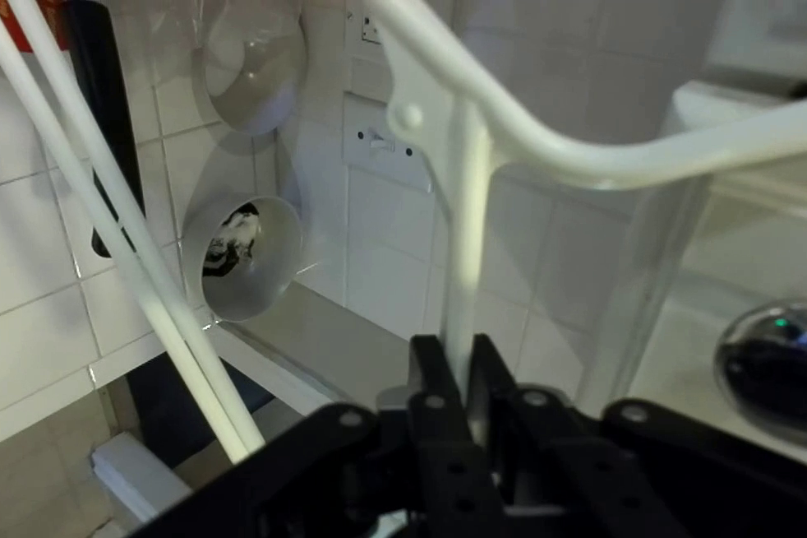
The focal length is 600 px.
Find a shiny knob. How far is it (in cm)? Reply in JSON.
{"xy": [800, 374], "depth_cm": 11.3}
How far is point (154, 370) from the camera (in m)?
1.949
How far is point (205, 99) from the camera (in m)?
0.553
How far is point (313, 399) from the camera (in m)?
0.853
